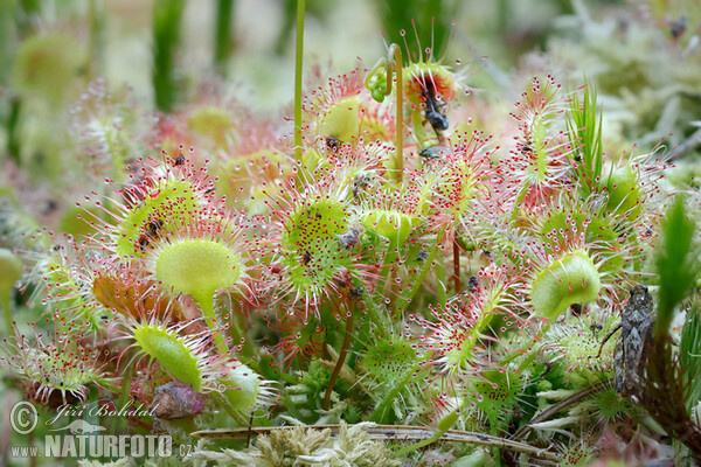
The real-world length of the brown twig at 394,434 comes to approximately 4 cm.
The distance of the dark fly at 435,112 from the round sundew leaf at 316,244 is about 2 cm.
